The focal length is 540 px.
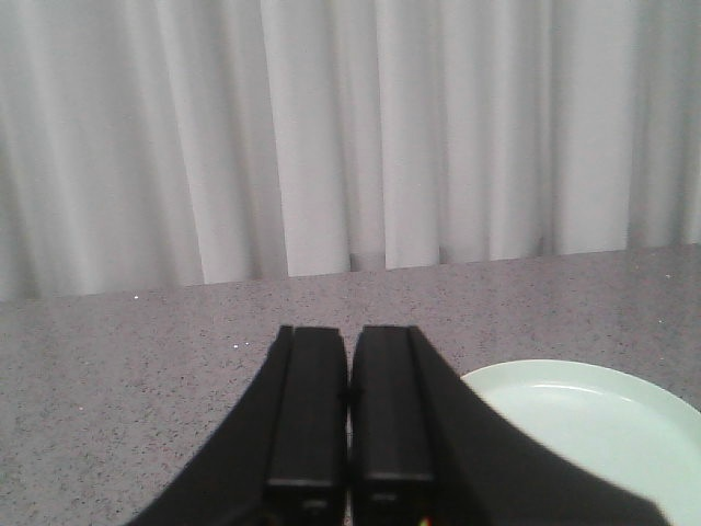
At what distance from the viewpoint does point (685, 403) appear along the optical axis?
0.365 m

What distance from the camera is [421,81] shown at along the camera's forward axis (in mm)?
655

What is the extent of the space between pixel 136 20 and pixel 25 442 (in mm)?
479

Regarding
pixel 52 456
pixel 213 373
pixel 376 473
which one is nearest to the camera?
pixel 376 473

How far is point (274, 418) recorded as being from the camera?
81mm

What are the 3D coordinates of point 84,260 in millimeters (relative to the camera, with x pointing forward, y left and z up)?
(732, 360, -29)

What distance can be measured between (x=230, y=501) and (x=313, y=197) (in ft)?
2.084

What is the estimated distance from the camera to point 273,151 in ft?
2.286

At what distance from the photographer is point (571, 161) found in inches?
27.60

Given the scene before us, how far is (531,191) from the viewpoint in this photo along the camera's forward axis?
2.319 ft

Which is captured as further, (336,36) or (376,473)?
(336,36)

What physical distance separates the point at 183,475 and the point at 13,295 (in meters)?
0.803

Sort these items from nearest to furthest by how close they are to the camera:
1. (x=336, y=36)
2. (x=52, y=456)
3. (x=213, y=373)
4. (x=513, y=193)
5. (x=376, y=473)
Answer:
1. (x=376, y=473)
2. (x=52, y=456)
3. (x=213, y=373)
4. (x=336, y=36)
5. (x=513, y=193)

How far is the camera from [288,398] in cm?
8.7

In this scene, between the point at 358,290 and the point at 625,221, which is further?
the point at 625,221

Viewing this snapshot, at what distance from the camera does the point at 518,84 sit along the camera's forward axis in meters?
0.653

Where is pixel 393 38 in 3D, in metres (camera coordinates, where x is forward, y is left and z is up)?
(0.625, -0.049, 0.231)

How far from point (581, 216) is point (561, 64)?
19.7 cm

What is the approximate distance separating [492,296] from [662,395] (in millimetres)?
237

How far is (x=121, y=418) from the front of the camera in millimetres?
448

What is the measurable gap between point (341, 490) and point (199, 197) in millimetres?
653

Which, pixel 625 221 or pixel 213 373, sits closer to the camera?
pixel 213 373

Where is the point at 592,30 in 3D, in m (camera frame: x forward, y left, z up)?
(0.638, -0.283, 0.246)
